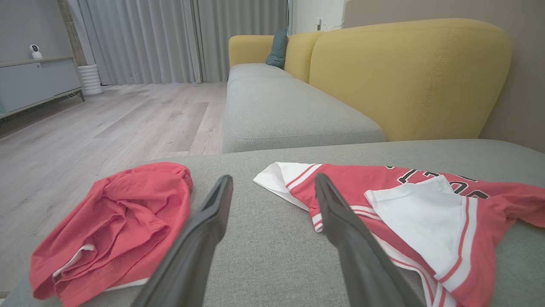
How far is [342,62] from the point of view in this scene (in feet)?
3.587

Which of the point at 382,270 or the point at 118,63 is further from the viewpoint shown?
the point at 118,63

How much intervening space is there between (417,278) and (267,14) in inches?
154.18

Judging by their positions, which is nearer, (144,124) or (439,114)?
(439,114)

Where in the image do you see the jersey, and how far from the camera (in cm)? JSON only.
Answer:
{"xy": [408, 204], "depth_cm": 26.6}

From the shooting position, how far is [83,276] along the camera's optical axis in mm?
191

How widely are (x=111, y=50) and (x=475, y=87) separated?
13.963 feet

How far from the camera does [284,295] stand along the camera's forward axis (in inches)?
7.95

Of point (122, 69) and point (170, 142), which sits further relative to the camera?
point (122, 69)

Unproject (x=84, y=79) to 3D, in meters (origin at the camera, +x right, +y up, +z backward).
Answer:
(-2.353, 1.052, -2.508)

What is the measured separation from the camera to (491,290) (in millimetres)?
179

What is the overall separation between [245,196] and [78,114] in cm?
255.1

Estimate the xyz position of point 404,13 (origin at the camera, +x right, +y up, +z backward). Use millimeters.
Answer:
(679, 769, -1031)

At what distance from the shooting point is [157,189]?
260mm

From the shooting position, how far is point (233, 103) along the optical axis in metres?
0.946

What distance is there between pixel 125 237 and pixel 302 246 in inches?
7.58

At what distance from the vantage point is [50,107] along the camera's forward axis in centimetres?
219.7

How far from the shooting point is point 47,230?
0.730 metres
